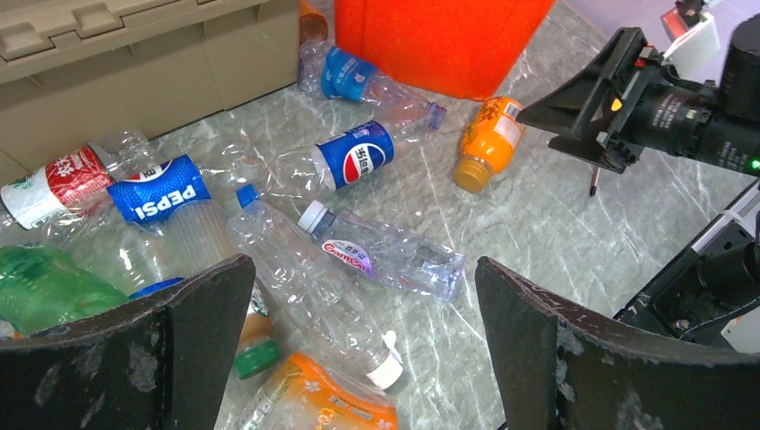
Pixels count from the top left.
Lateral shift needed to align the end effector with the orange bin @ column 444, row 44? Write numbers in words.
Right: eight centimetres

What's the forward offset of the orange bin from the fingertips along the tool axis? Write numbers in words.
Thirty-eight centimetres

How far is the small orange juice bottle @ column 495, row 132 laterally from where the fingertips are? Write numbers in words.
Right: fourteen centimetres

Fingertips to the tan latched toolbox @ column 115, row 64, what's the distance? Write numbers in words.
Thirty-three centimetres

